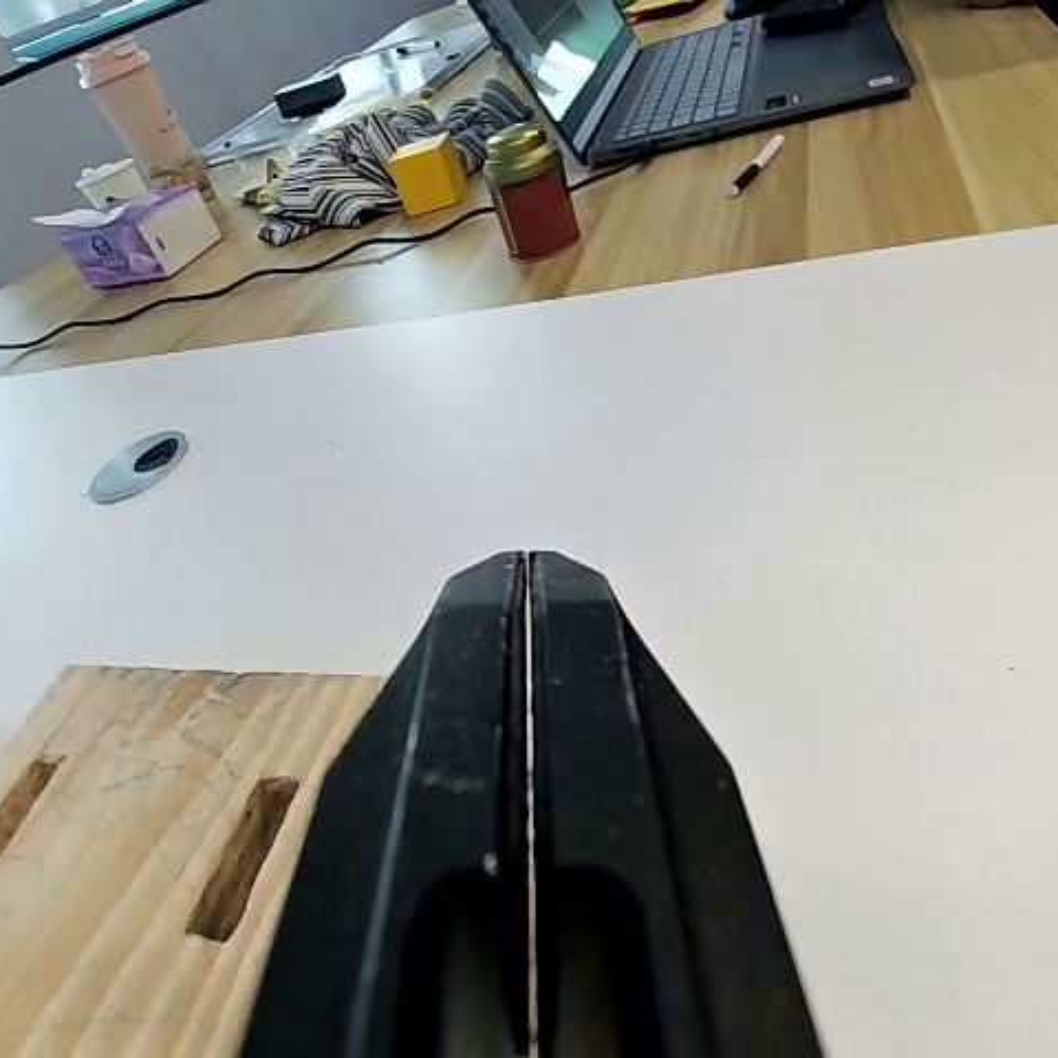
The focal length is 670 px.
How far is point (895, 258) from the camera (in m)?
0.32
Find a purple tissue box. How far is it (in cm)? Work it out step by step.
Location: (131, 230)
Edge pixels: (69, 256), (213, 222)
Apparent size = √((213 − 69)² + (256 − 222)²) = 148 px
Actual size ≈ 16.0 cm
Depth = focal length × actual size / apparent size = 670 × 16.0 / 148 = 72.4 cm
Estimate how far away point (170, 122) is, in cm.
88.0
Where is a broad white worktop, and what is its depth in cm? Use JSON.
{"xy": [946, 463], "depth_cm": 22.4}
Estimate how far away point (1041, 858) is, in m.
0.14
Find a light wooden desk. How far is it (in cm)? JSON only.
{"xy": [946, 155], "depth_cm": 39.5}
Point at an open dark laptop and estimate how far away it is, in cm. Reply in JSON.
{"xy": [691, 78], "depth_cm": 61.7}
